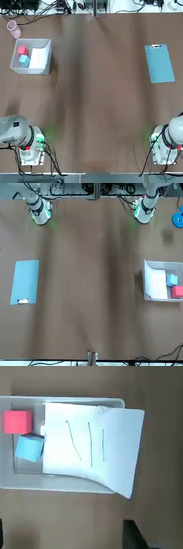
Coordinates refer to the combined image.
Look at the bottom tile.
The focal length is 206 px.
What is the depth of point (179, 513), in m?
0.649
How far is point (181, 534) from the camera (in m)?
0.665
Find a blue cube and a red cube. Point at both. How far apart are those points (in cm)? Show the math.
Blue cube: at (29, 448), depth ≈ 56.3 cm
Red cube: at (18, 422), depth ≈ 54.6 cm
Offset in the image plane ≈ 7.3 cm
Depth offset = 56.3 - 54.6 = 1.7 cm
Straight-line distance = √(offset in the image plane² + depth offset²) = √(7.3² + 1.7²) = 7.5 cm
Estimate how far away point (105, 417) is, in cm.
58.4
